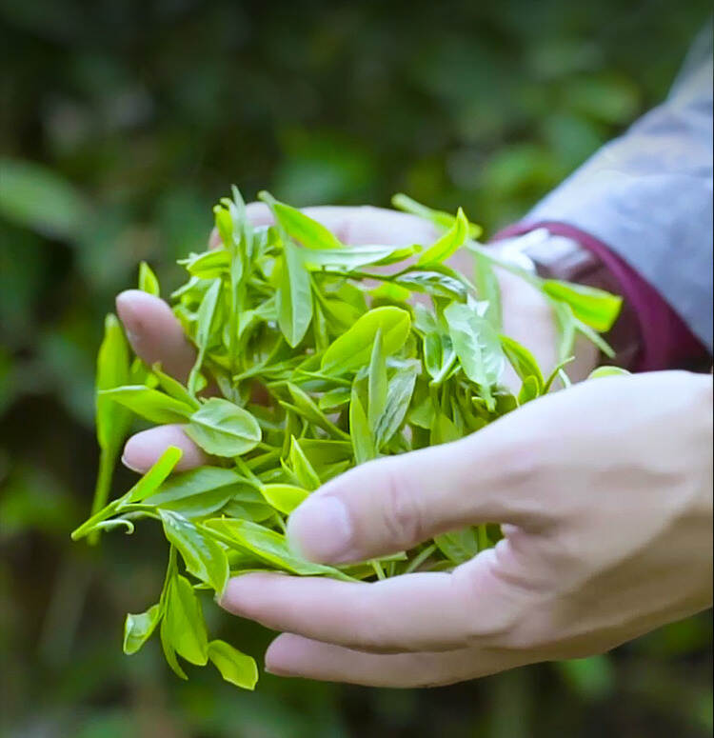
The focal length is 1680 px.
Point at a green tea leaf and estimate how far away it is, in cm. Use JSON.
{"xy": [265, 547], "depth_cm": 39.5}
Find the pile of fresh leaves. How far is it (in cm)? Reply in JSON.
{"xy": [308, 398], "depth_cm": 42.2}
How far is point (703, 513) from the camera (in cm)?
37.4
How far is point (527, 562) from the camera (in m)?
0.378
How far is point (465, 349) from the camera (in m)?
0.407
